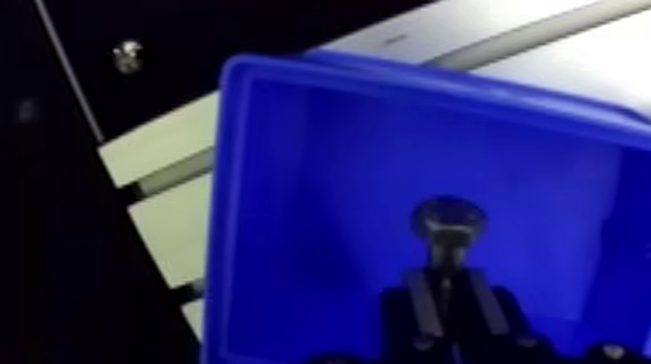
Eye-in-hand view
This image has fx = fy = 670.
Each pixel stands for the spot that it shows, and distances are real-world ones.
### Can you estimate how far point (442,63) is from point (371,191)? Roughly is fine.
2 inches

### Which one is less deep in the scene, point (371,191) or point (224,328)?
Point (224,328)

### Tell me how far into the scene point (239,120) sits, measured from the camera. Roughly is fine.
7 inches

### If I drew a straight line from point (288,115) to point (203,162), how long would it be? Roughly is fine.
2 inches

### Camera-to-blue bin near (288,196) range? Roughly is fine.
10 inches

